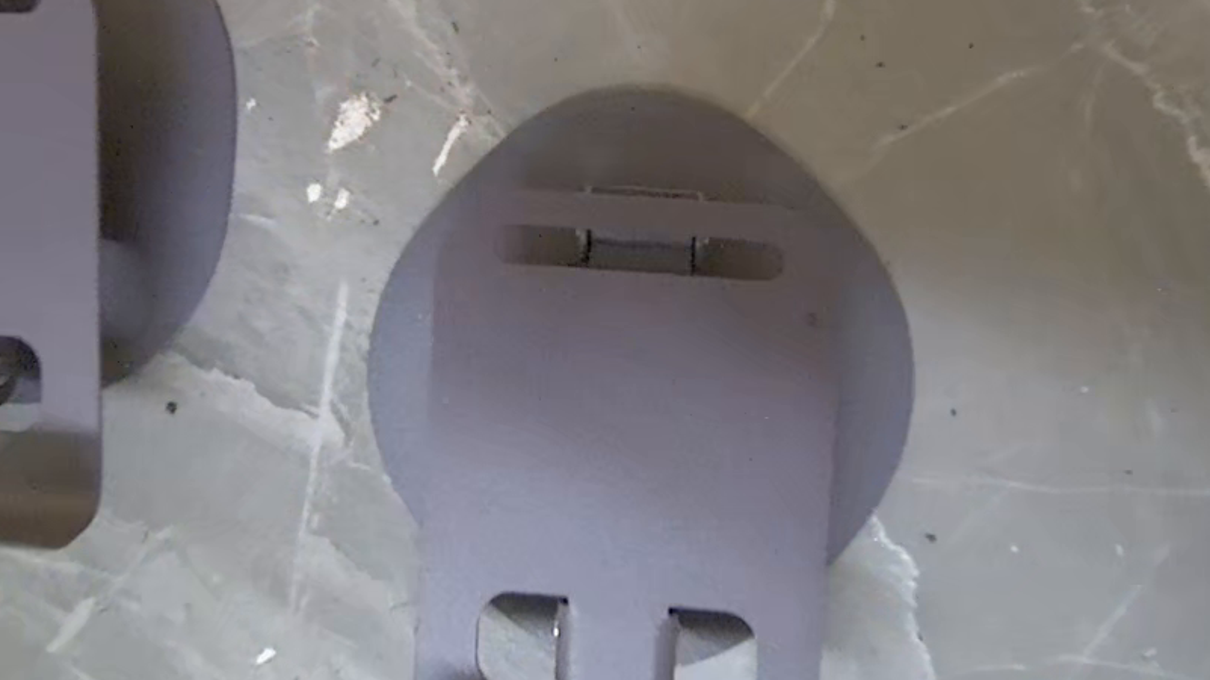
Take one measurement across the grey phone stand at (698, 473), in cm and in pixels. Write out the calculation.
Physical size: about 8.2 cm
Edge pixels: (378, 438), (880, 494)
Apparent size = sqrt((880 - 378)^2 + (494 - 438)^2) = 505 px
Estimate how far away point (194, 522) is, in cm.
17.0
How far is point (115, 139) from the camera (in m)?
0.170
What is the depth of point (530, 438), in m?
0.150
